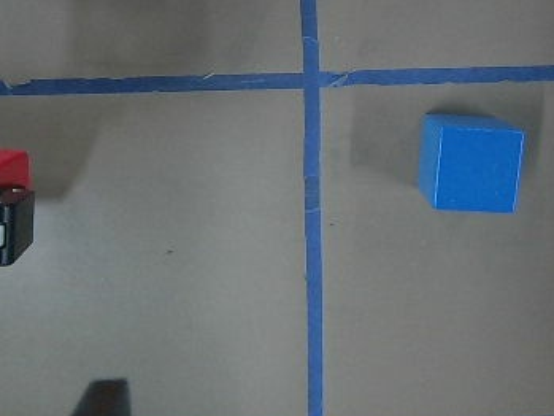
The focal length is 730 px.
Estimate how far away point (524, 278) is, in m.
0.486
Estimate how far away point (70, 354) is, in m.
0.486
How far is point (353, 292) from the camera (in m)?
0.484
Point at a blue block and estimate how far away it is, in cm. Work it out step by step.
Location: (470, 157)
Endpoints: (421, 160), (520, 168)
Size in pixels = sqrt((520 - 421)**2 + (168 - 160)**2) = 99 px
Actual size ~ 5.8 cm
Depth = focal length * actual size / size in pixels = 730 * 5.8 / 99 = 42.8 cm
